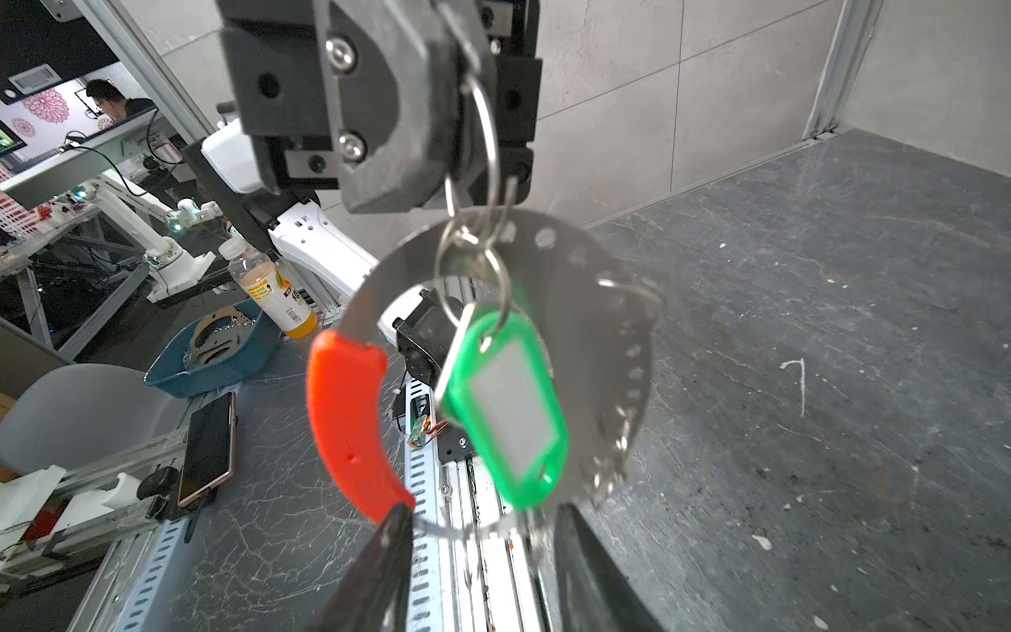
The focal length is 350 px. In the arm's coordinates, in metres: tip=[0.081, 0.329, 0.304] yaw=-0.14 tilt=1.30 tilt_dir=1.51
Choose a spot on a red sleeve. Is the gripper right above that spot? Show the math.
Red sleeve: pixel (346, 422)
Where the gripper would land: below the image
Gap right in the image: about -0.018 m
Gap up in the image: about 0.008 m
Image right, in the arm's axes = (cos(yaw), sin(yaw)) = (cos(-0.14), sin(-0.14)) = (0.990, -0.140)
Image up, in the arm's axes = (-sin(yaw), cos(yaw)) = (0.140, 0.990)
Move = gap right * image right + gap up * image up = -0.018 * (0.990, -0.140) + 0.008 * (0.140, 0.990) = (-0.017, 0.010) m
Goal = tip + move = (0.081, 0.329) + (-0.017, 0.010) = (0.064, 0.339) m
Length of the move = sqrt((-0.017)^2 + 0.010^2) = 0.01972 m
Lined up (within 0.02 m)? 0.01972 < 0.02, so yes
